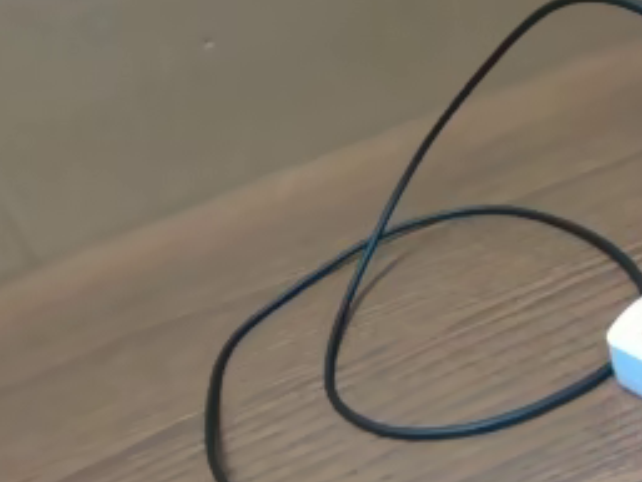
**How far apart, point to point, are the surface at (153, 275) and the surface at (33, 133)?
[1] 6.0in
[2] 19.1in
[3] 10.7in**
[1]

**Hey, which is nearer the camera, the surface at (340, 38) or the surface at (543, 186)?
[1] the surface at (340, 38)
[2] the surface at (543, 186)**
[2]

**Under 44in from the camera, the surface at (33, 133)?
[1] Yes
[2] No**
[1]

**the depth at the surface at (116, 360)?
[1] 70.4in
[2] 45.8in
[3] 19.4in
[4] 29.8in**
[3]

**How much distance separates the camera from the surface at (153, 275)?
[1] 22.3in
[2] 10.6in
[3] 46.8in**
[1]

